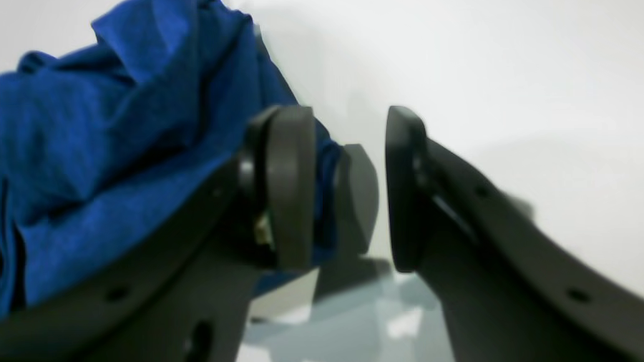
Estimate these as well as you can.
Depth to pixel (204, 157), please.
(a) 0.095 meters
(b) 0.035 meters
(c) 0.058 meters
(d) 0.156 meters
(d)
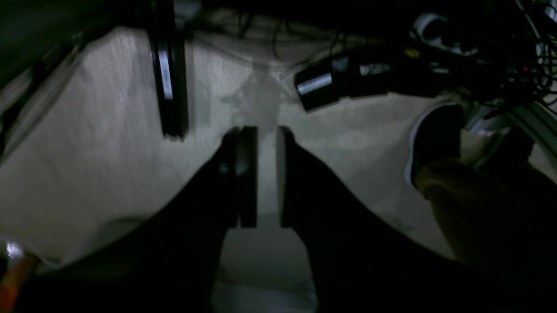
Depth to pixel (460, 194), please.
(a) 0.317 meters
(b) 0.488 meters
(b)
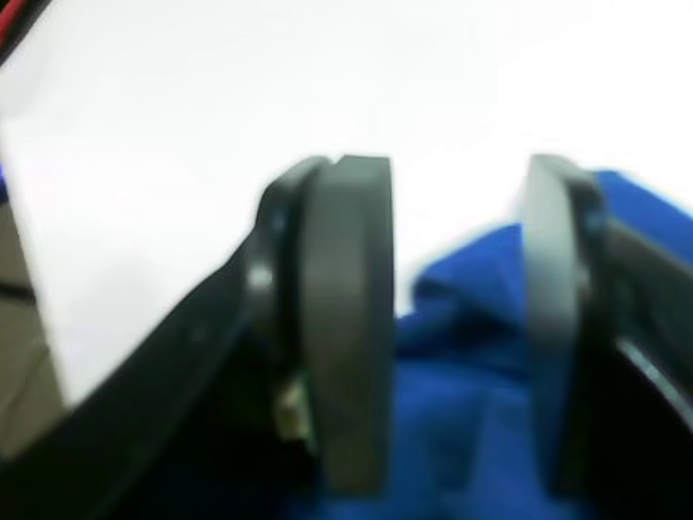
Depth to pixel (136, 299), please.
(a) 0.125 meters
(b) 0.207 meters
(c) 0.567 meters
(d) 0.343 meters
(d)
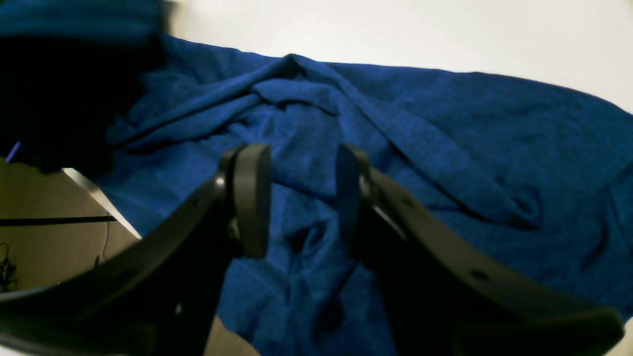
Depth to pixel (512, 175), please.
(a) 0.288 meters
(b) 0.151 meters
(b)
